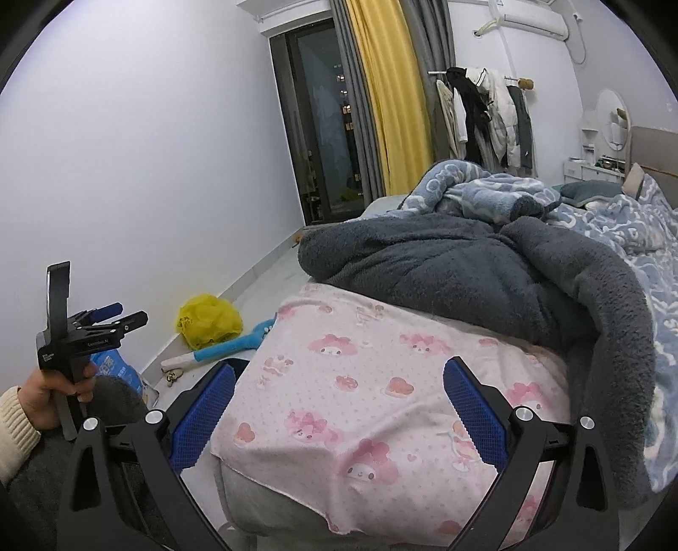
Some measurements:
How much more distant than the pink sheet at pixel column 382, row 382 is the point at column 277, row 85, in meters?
Roughly 1.72 meters
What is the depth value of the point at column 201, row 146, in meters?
Roughly 1.25 meters
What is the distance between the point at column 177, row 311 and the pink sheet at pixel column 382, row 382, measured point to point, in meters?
Roughly 1.24 meters
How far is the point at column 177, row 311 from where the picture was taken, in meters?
Roughly 1.16 meters
